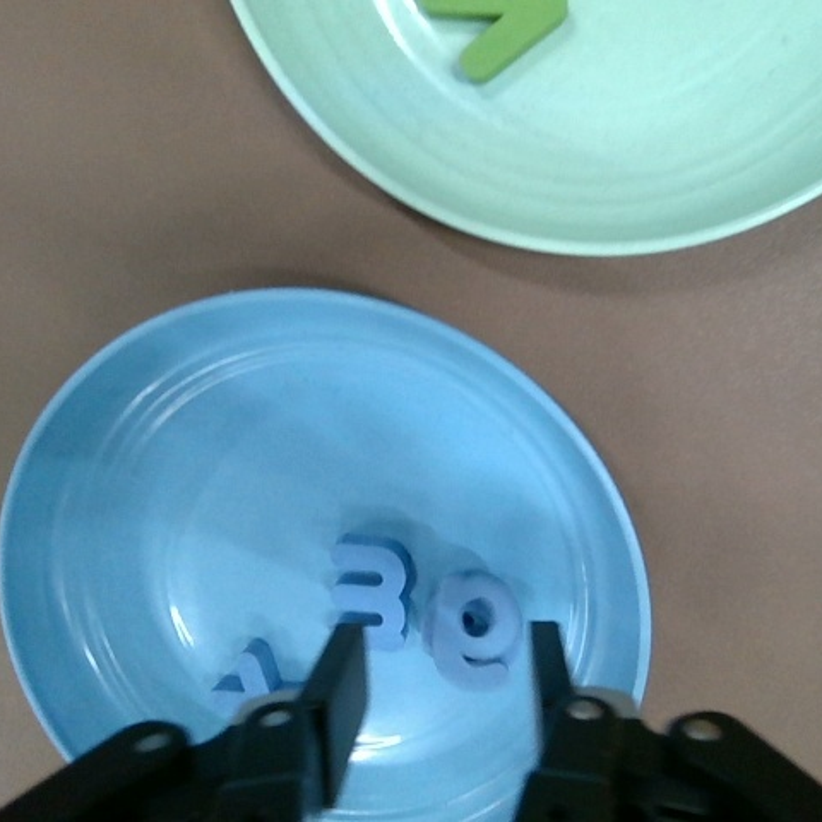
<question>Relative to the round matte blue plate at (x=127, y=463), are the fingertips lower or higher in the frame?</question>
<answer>Lower.</answer>
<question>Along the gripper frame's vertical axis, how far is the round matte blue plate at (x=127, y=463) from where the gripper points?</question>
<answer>Up by 3.9 cm.</answer>
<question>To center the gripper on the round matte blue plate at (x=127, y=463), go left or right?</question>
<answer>Left.</answer>
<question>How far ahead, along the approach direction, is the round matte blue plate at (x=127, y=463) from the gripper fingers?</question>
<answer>Roughly 4.8 cm.</answer>
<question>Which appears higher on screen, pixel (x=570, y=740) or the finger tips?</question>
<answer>The finger tips.</answer>
